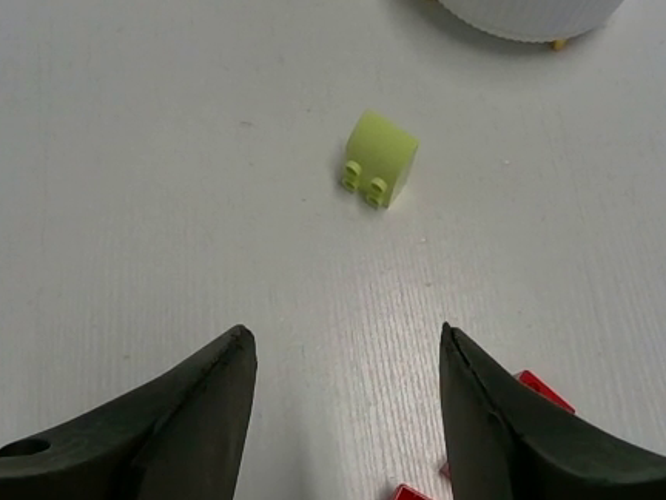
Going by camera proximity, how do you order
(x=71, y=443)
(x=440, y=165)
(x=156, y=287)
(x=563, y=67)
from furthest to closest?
(x=563, y=67) → (x=440, y=165) → (x=156, y=287) → (x=71, y=443)

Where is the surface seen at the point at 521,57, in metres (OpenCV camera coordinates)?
(0.119, -0.121, 0.378)

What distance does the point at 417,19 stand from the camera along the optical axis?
385 millimetres

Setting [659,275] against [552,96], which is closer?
[659,275]

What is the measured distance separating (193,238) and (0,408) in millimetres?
122

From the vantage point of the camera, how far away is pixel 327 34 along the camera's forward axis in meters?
0.377

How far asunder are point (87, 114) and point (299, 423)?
21.0 centimetres

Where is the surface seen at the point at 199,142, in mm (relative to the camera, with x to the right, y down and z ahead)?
(-75, -60, 348)

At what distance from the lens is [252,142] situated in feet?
1.145

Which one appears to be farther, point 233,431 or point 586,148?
point 586,148

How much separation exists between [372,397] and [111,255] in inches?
6.06

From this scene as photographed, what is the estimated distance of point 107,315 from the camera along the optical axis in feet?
1.021

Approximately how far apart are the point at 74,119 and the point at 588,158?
0.298 meters

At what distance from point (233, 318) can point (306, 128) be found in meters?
0.118

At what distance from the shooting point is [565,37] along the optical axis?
1.155 ft

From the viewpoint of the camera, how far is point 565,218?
1.114 ft

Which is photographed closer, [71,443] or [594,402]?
[71,443]

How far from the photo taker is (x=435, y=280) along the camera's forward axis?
32.4cm

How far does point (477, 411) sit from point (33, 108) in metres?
0.336

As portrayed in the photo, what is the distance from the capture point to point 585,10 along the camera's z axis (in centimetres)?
32.9

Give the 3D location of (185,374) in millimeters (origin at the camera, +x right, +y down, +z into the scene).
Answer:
(-27, 23, 112)

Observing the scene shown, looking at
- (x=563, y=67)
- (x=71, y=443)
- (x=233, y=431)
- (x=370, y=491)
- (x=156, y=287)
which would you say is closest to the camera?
(x=71, y=443)

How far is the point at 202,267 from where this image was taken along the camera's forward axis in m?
0.322
